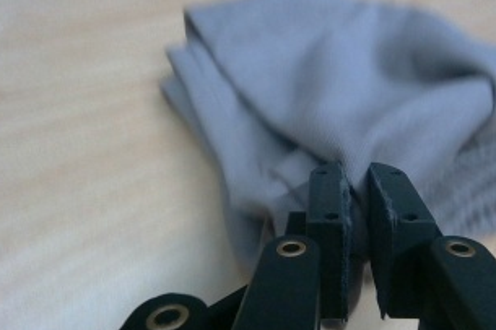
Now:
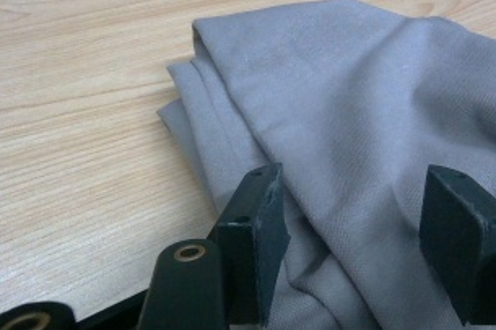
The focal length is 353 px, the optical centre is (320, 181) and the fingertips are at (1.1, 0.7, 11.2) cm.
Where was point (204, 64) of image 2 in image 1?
[195, 44]
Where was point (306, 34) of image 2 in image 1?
[277, 17]
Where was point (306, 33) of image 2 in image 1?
[277, 15]
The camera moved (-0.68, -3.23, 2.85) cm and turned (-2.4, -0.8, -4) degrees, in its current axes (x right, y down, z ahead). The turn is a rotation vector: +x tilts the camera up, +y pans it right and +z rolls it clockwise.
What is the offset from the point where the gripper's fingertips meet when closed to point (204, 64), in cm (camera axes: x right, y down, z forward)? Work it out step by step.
Match in image 1: (195, 44)
Lens distortion: small
Corrected for the turn = (195, 44) rotated by (2.4, 0.8, 4) degrees = (209, 19)
Disparity in y = 19 - 64 = -45 px
Pixels from centre = 19 - 181 = -162 px
Depth = (focal length * move down - pixels from centre * move ahead) / disparity = (353 * (-3.23) - (-162) * 2.85) / (-45) = (-1140.19 - (-461.7)) / (-45) = -678.49 / (-45) = 15.1 cm
Right of the camera = (x - centre x) * depth / focal length = (204 - 320) * 15.1 / 353 = -5.0 cm
Down from the camera = (y - centre y) * depth / focal length = (64 - 181) * 15.1 / 353 = -5.0 cm
Offset = (right, down, depth) - fingertips = (-5.0, -5.0, 15.1) - (1.1, 0.7, 11.2) = (-6.1, -5.7, 3.9) cm
If I closed now, would that point be between the fingertips? no
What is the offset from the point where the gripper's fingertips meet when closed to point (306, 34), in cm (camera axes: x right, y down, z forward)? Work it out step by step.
Match in image 1: (277, 17)
Lens distortion: small
Corrected for the turn = (277, 17) rotated by (2.4, 0.8, 4) degrees = (293, -4)
Disparity in y = -4 - 34 = -38 px
Pixels from centre = -4 - 181 = -185 px
Depth = (focal length * move down - pixels from centre * move ahead) / disparity = (353 * (-3.23) - (-185) * 2.85) / (-38) = (-1140.19 - (-527.25)) / (-38) = -612.94 / (-38) = 16.1 cm
Right of the camera = (x - centre x) * depth / focal length = (306 - 320) * 16.1 / 353 = -0.6 cm
Down from the camera = (y - centre y) * depth / focal length = (34 - 181) * 16.1 / 353 = -6.7 cm
Offset = (right, down, depth) - fingertips = (-0.6, -6.7, 16.1) - (1.1, 0.7, 11.2) = (-1.7, -7.4, 4.9) cm
If I closed now, would that point be between the fingertips? no
